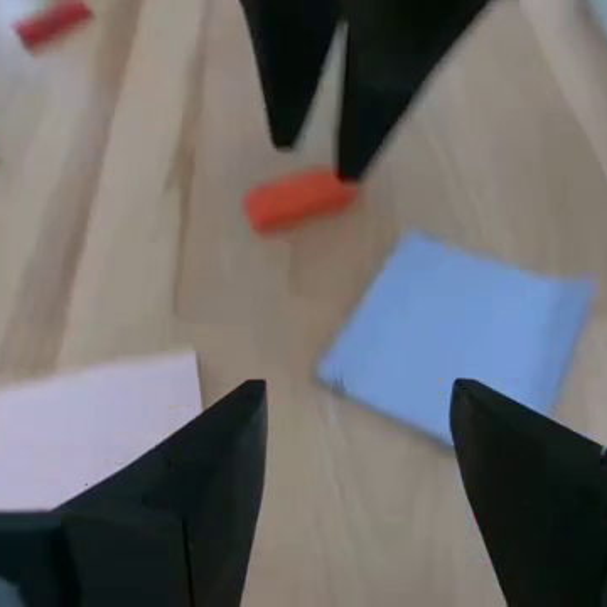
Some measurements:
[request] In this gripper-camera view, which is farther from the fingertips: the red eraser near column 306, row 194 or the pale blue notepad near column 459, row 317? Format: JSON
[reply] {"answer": "red eraser"}
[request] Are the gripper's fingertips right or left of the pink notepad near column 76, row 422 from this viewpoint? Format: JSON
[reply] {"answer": "right"}
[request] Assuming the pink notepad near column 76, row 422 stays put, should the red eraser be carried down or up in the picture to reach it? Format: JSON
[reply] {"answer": "down"}
